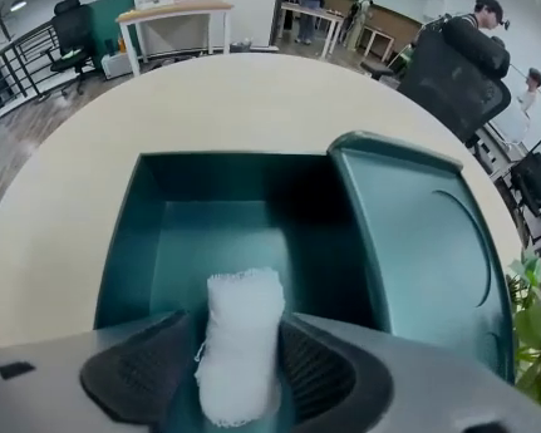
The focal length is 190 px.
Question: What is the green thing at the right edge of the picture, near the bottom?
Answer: A leafy plant

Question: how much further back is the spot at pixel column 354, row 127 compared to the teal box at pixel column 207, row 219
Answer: Approx. 0.129 m

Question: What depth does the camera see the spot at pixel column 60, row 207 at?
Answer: Approx. 0.120 m

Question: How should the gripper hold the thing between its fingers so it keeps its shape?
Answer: Gently, with a light squeeze

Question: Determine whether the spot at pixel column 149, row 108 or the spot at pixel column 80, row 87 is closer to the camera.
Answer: The spot at pixel column 149, row 108

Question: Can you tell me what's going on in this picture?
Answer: A gripper holds a white, gauzy roll over an open teal box on a round pale table, with people, desks and chairs in the room behind.

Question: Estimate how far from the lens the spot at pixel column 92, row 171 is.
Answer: Approx. 0.147 m

